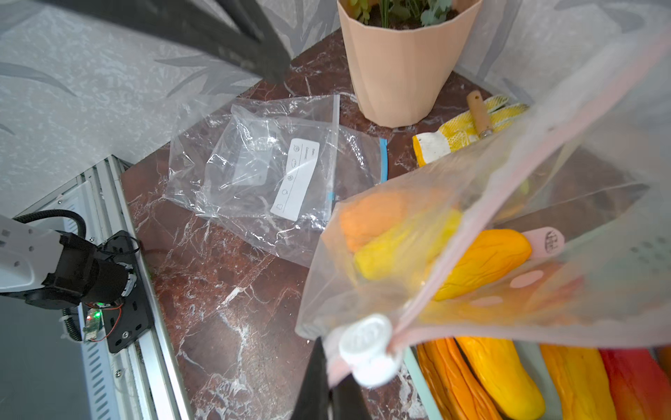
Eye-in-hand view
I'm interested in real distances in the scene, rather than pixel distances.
Q1. how far point column 379, row 395 from point column 384, row 100
A1. 16.0in

Q2. what is distance of point column 499, row 48 to the camera
A2. 17.3in

Q3. Can you estimate how far point column 94, row 288 is from point column 66, row 344?
A3. 5.3in

